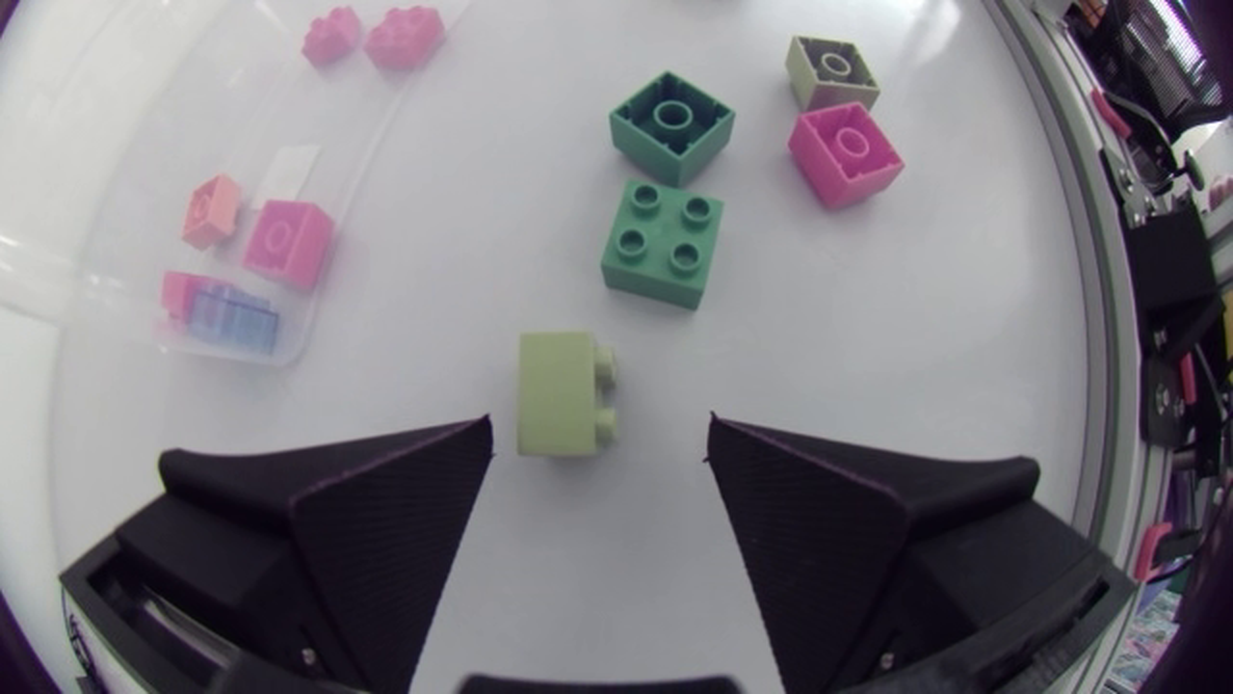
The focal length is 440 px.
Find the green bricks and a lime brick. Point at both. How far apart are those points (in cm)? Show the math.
Green bricks: pixel (665, 245), depth ~ 12.6 cm
Lime brick: pixel (563, 394), depth ~ 10.6 cm
Gap across the image ~ 4.9 cm
Depth gap = 12.6 - 10.6 = 2.0 cm
Straight-line distance = sqrt(gap across the image**2 + depth gap**2) = sqrt(4.9**2 + 2.0**2) = 5.3 cm
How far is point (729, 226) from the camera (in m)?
0.15
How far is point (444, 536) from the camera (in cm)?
8.0
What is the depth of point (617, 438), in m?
0.13
